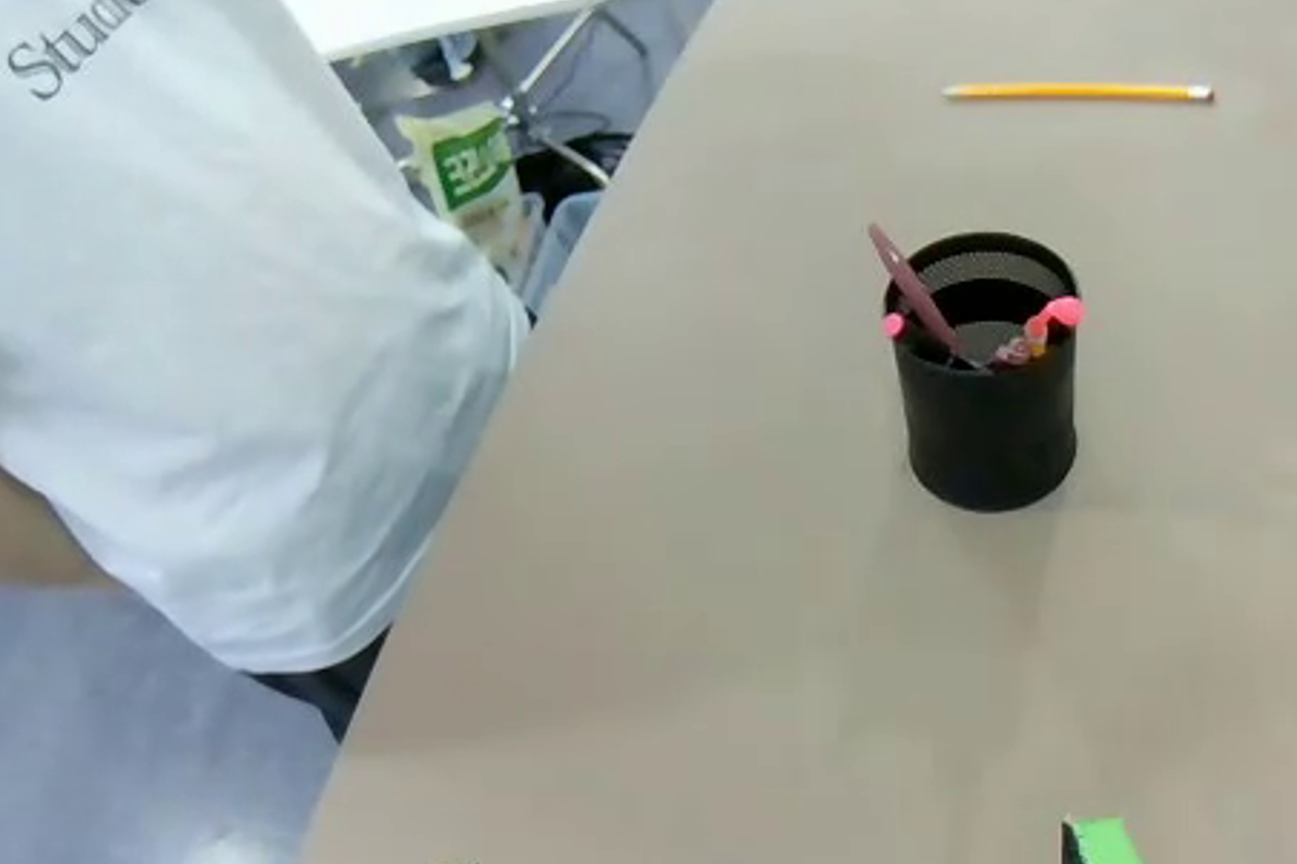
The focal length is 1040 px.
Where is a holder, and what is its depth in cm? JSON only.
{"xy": [988, 406], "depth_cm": 41.5}
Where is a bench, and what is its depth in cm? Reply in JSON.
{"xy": [1275, 302], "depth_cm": 50.4}
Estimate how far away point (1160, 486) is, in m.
0.467
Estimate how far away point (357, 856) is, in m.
0.465
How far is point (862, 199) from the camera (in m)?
0.608
